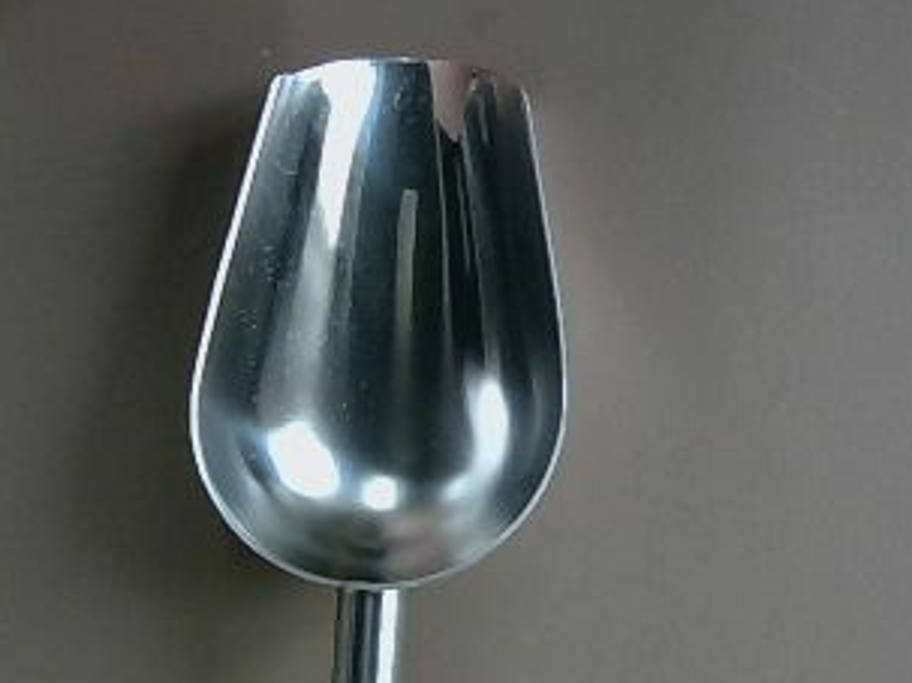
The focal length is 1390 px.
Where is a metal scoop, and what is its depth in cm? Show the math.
Position in the image: (380, 359)
Edges: (221, 511), (525, 511)
Size in the image = 525 − 221 = 304 px
Real size ≈ 7.8 cm
Depth = focal length × real size ÷ size in the image = 1390 × 7.8 ÷ 304 = 35.7 cm
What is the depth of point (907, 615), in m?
0.394
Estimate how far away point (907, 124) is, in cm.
38.5
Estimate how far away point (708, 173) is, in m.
0.389
